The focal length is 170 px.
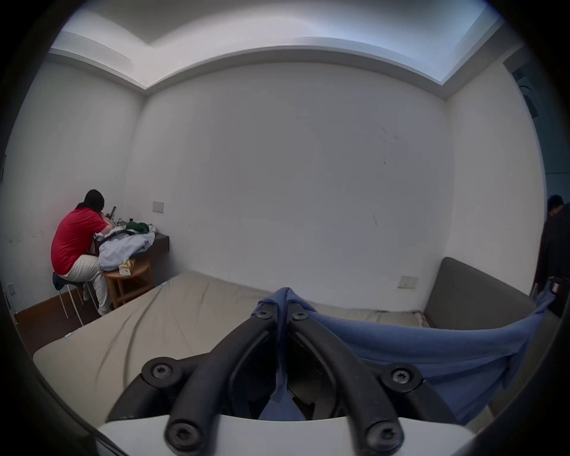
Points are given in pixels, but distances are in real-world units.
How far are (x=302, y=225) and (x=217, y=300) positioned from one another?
0.750m

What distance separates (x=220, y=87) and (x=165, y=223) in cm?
133.6

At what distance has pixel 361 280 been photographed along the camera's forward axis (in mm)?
1076

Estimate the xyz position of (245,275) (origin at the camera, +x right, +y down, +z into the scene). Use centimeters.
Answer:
(-29.9, 34.7, 122.1)

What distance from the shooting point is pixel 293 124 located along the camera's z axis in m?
1.029

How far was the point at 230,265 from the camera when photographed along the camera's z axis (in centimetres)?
123.3

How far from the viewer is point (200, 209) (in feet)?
4.016

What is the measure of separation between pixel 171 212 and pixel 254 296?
103.1cm

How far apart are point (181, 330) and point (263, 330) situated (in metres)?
0.891

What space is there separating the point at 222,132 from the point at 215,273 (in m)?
1.127

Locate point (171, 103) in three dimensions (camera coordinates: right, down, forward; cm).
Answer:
(-119.3, -131.4, 117.0)

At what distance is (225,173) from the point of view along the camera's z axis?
3.786 ft

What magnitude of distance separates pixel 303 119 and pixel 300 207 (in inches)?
24.53

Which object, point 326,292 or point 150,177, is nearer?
point 326,292

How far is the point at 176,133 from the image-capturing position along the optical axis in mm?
1193

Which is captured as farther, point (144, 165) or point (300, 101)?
point (144, 165)

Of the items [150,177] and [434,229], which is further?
[150,177]

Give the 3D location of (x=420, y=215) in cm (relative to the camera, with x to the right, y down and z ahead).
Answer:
(95.5, -9.7, 94.7)

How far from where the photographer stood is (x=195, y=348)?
566mm

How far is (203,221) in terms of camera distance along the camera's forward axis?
1.232 metres

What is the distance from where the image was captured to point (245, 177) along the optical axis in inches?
44.56
